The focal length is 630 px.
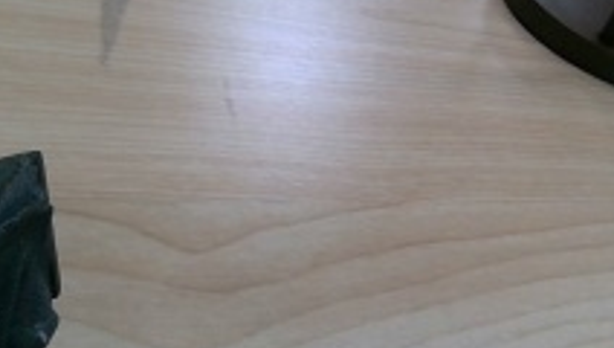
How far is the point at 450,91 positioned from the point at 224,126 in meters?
0.082

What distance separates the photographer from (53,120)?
0.161 metres

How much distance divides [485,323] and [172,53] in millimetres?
118

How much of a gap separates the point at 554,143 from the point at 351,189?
8.0 cm

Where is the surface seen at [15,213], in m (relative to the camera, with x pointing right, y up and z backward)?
(-0.036, -0.005, -0.077)

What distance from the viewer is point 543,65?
0.239 meters

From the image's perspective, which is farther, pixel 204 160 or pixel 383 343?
pixel 204 160

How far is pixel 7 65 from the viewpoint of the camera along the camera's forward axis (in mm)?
171

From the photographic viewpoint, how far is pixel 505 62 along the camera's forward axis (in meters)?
0.234

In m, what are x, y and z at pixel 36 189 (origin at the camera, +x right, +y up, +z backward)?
(-0.036, -0.002, -0.082)

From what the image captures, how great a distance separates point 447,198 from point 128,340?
94mm

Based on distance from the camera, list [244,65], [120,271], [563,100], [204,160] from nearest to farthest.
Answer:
1. [120,271]
2. [204,160]
3. [244,65]
4. [563,100]

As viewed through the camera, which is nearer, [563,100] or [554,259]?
[554,259]

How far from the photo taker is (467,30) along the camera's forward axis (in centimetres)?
24.4

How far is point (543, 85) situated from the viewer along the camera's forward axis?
0.229m

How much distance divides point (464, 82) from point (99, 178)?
0.420ft

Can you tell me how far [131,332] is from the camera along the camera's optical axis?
0.415ft

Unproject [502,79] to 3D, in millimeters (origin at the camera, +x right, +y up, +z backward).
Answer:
(70, 34, -226)

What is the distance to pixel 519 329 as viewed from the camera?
15.0cm

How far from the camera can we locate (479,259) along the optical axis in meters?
0.162

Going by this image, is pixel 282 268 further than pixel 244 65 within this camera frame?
No

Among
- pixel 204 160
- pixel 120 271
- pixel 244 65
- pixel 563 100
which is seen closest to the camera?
pixel 120 271
